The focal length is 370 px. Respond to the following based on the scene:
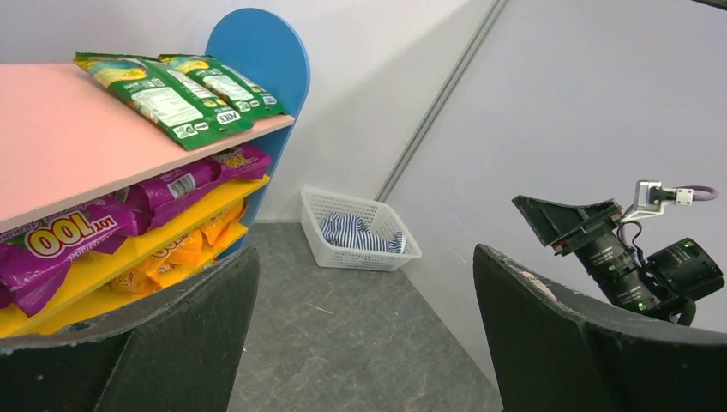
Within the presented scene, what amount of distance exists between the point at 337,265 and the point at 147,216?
2.071ft

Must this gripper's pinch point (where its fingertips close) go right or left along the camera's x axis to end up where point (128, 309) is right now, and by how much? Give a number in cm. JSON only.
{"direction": "left", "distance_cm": 5.4}

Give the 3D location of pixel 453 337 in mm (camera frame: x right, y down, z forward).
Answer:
(237, 366, 1039)

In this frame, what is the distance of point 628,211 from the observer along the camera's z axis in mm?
474

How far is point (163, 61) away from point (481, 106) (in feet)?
2.641

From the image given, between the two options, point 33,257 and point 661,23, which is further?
point 661,23

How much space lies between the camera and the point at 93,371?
5.9 centimetres

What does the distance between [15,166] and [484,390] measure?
0.987m

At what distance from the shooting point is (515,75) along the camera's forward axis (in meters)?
0.975

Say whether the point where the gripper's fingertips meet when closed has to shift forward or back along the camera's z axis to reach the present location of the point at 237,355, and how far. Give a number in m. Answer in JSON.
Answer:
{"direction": "back", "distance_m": 0.025}

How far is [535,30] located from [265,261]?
902mm

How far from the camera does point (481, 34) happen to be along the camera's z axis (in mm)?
1048

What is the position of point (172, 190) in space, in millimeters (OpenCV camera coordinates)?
(-246, -21, 461)

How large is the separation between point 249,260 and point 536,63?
1002 mm

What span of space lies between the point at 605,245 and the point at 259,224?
2.714ft

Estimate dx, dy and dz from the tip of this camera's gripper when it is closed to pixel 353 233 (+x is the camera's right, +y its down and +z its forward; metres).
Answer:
(-0.046, 0.059, 0.963)

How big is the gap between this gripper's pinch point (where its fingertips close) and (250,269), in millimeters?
44

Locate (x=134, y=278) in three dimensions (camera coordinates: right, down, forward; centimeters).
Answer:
(-31.1, 9.4, 48.5)

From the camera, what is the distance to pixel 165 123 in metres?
0.414

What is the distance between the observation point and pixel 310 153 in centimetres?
101.7

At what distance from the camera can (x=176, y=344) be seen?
8.4 centimetres

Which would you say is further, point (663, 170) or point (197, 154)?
point (663, 170)

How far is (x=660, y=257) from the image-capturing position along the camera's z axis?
461 millimetres

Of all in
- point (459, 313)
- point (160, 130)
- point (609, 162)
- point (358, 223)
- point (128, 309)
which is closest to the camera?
point (128, 309)

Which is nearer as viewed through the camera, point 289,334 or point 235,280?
point 235,280

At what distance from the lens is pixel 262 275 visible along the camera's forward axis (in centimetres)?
88.2

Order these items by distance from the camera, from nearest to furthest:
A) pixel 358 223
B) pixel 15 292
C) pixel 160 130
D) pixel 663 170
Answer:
pixel 15 292 < pixel 160 130 < pixel 663 170 < pixel 358 223
